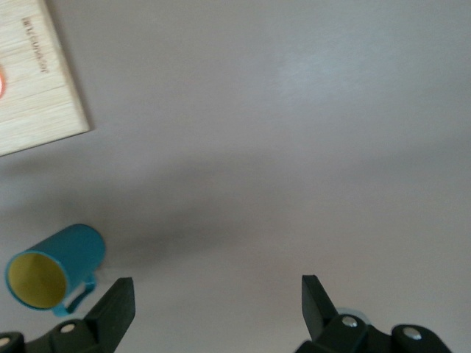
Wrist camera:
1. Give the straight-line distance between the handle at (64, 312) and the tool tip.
Roughly 37.2 cm.
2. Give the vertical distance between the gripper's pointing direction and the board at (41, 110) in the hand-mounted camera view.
Up by 12.5 cm.
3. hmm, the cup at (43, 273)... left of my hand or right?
Left.
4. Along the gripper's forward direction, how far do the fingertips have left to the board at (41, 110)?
Roughly 23.8 cm.
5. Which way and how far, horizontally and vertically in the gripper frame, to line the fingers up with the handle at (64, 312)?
Left by 23.9 cm / down by 16.4 cm.
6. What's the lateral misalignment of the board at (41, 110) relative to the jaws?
Left by 25.3 cm.
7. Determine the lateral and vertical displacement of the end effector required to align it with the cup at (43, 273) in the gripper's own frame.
Left by 25.7 cm / down by 10.0 cm.
